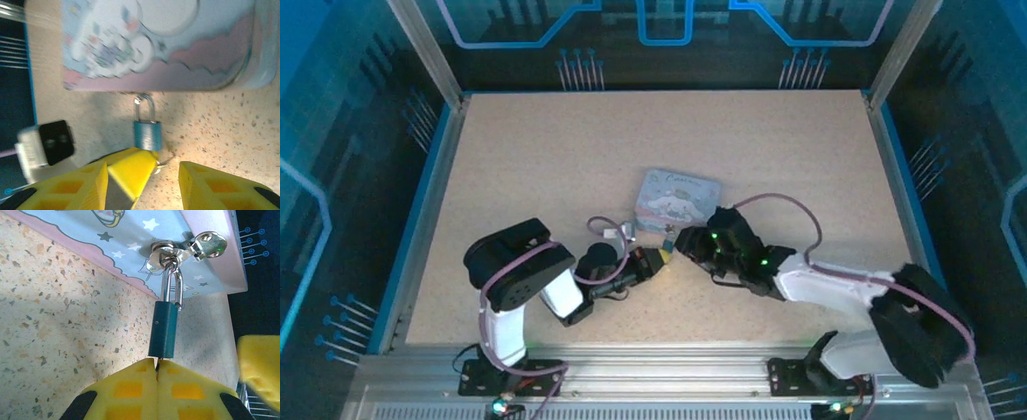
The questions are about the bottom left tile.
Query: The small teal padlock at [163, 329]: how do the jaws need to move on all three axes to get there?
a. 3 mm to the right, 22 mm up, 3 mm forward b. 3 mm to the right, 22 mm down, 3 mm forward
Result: a
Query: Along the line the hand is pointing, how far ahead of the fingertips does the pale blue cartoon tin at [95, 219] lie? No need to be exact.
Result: 13 mm
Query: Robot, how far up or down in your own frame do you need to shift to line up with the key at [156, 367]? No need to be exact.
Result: 9 mm up
